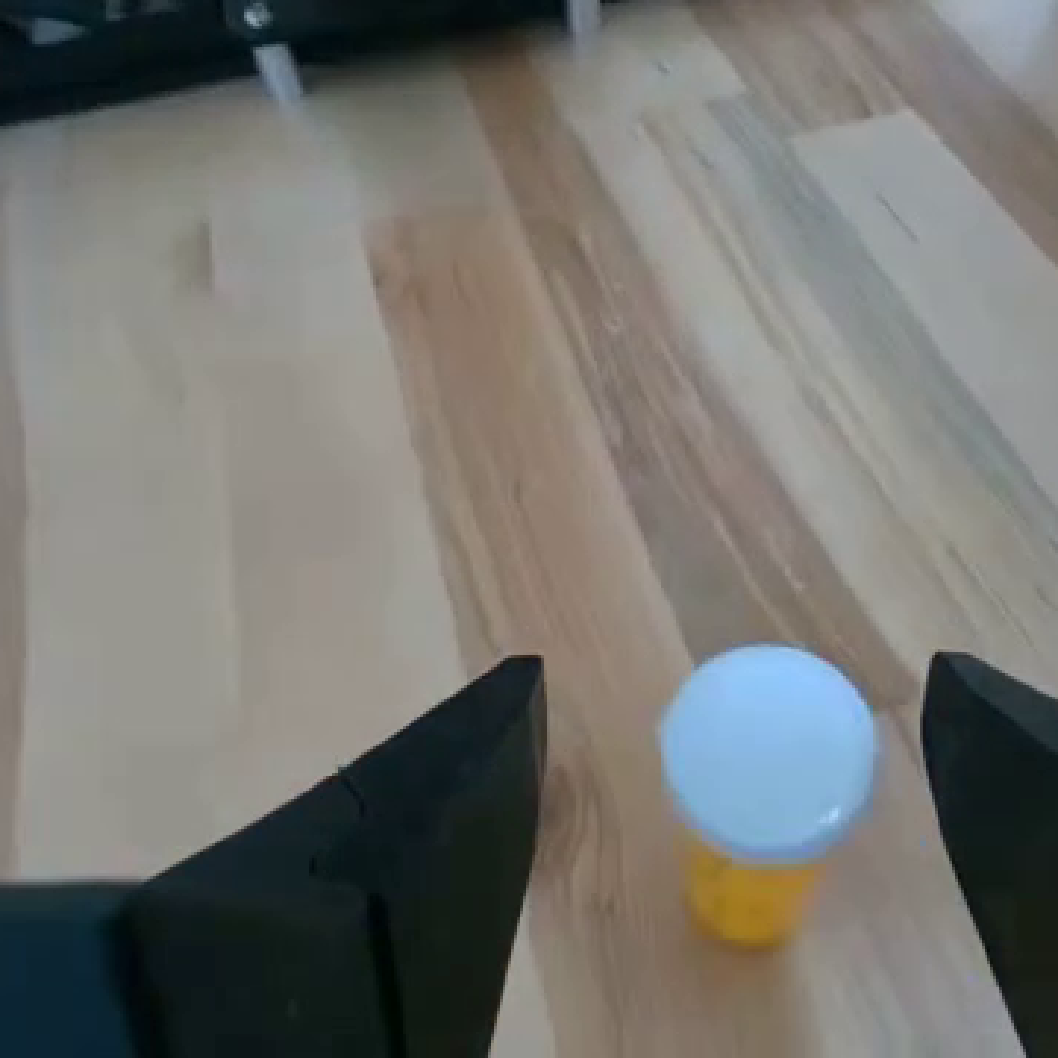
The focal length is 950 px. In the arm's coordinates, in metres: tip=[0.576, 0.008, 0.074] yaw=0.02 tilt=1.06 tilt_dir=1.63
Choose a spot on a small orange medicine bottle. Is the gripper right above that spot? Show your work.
Small orange medicine bottle: at (768, 780)
Going straight down, the gripper lands at: (739, 729)
Gap right in the picture ≈ 0.004 m
Gap up in the picture ≈ -0.007 m
Picture right, in the arm's axes = (cos(yaw), sin(yaw)) = (cos(0.02), sin(0.02)) = (1.000, 0.020)
Picture up, in the arm's axes = (-sin(yaw), cos(yaw)) = (-0.020, 1.000)
Move = gap right × picture right + gap up × picture up = 0.004 × (1.000, 0.020) + (-0.007) × (-0.020, 1.000) = (0.004, -0.007) m
Target = tip + move = (0.576, 0.008) + (0.004, -0.007) = (0.580, 0.001) m
Distance to move = √(0.004² + (-0.007)²) = 0.008 m
Lined up (within 0.02 m)? 0.008 < 0.02, so yes
